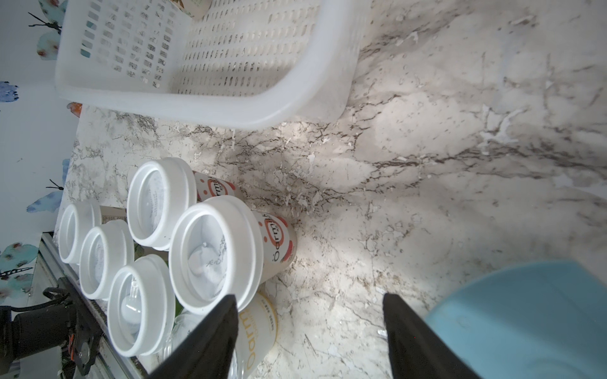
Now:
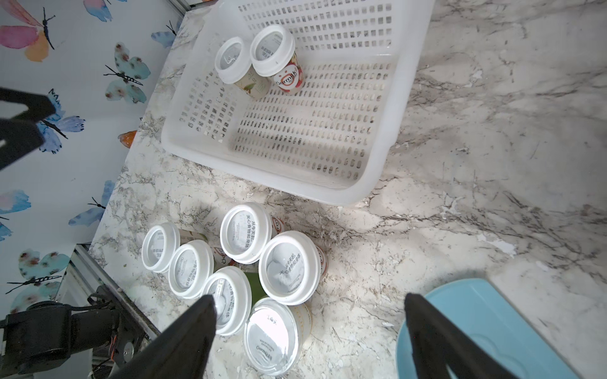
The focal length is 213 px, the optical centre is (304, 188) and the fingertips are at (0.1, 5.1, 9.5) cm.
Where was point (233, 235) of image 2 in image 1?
[150, 210]
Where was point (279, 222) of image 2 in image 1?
[226, 187]
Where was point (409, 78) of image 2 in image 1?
out of view
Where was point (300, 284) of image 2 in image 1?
[224, 284]
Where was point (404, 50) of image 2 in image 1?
out of view
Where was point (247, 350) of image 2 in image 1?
out of view
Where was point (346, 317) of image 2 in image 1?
[323, 320]
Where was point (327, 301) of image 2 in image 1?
[296, 296]
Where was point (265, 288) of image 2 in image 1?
[176, 292]
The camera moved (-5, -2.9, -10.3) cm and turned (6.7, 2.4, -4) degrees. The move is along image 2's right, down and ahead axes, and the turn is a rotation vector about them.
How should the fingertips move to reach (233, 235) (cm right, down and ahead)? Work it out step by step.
In image 1: (150, 210)
Lens distortion: small
Corrected for the turn = (150, 210) rotated by (-6.7, -2.4, 4) degrees = (131, 225)
Shift in x = 131 − 233 = -102 px
Pixels from centre = 131 − 304 = -173 px
Depth = (focal length × move right − pixels from centre × move ahead) ÷ shift = (213 × (-5) − (-173) × (-10.3)) ÷ (-102) = (-1065 − 1781.9) ÷ (-102) = -2846.9 ÷ (-102) = 27.9 cm
Right of the camera ≈ -9.4 cm
Down from the camera ≈ 5.8 cm
From the fingertips = (right, down, depth) − fingertips = (-9.4, 5.8, 27.9) − (0.1, 5.1, 9.5) = (-9.5, 0.7, 18.4) cm
Would the fingertips close on that exact spot? no
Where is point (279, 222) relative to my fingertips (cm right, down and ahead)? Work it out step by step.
In image 1: (226, 187)
Lens distortion: small
Corrected for the turn = (226, 187) rotated by (-6.7, -2.4, 4) degrees = (215, 206)
Shift in x = 215 − 279 = -64 px
Pixels from centre = 215 − 304 = -89 px
Depth = (focal length × move right − pixels from centre × move ahead) ÷ shift = (213 × (-5) − (-89) × (-10.3)) ÷ (-64) = (-1065 − 916.7) ÷ (-64) = -1981.7 ÷ (-64) = 31.0 cm
Right of the camera ≈ -3.6 cm
Down from the camera ≈ 4.7 cm
From the fingertips = (right, down, depth) − fingertips = (-3.6, 4.7, 31.0) − (0.1, 5.1, 9.5) = (-3.7, -0.4, 21.5) cm
Would the fingertips close on that exact spot? no
